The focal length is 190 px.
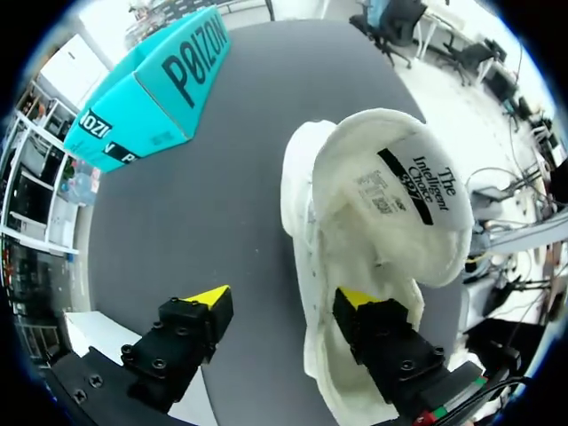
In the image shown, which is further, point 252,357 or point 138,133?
point 138,133

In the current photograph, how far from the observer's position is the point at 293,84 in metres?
0.262

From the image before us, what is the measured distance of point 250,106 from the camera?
0.848 feet

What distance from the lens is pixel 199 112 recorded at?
26.4cm

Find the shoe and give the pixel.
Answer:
[301, 204]

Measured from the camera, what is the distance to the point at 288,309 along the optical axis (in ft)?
0.602

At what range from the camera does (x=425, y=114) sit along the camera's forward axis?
0.232 meters

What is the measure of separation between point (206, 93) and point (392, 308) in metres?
0.400

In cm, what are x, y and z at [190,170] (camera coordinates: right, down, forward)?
(-13.8, -6.9, 24.2)

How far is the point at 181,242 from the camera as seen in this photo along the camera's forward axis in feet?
0.709

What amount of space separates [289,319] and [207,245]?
12.9cm

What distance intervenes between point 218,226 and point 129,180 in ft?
0.786

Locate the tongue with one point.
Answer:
[399, 192]

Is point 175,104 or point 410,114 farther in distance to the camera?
point 410,114

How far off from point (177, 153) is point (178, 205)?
0.094m

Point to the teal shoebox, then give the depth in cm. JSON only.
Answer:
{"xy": [159, 81], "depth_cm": 15.2}

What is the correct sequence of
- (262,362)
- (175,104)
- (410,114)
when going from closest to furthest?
(262,362) → (175,104) → (410,114)

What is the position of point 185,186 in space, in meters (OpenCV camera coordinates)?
(-0.140, -0.045, 0.236)

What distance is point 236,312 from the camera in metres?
0.188

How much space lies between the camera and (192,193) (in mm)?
232
